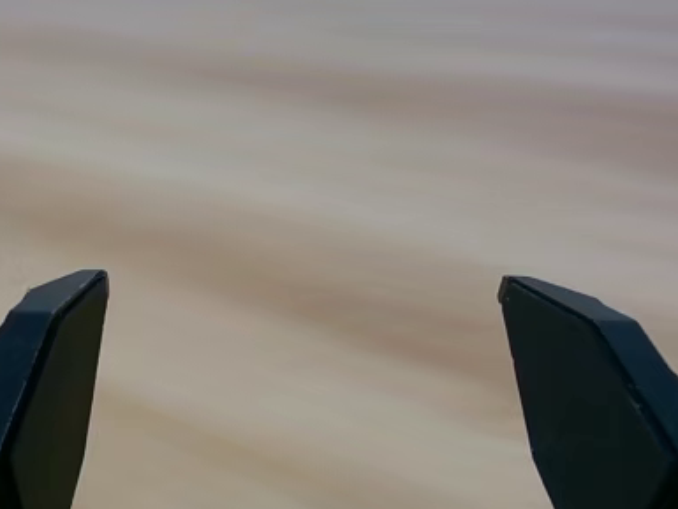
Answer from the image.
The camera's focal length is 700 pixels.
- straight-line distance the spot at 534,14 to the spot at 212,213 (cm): 26.9
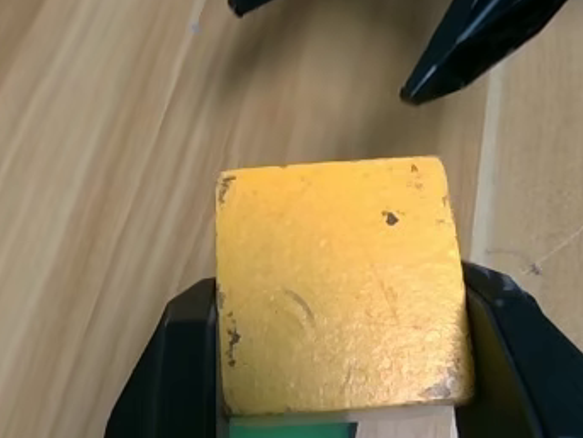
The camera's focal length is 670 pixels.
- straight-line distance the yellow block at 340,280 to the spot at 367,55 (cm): 22.7
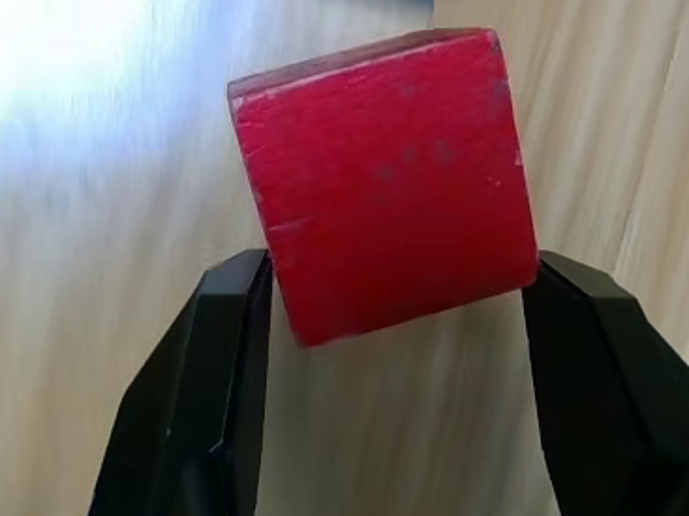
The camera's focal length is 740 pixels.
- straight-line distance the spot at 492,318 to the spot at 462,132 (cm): 7.2
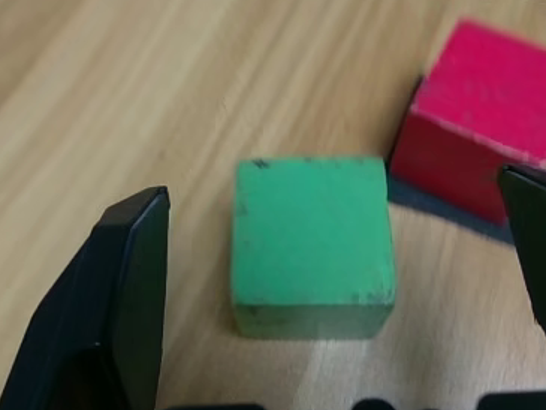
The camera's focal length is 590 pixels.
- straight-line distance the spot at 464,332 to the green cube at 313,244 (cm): 6.1
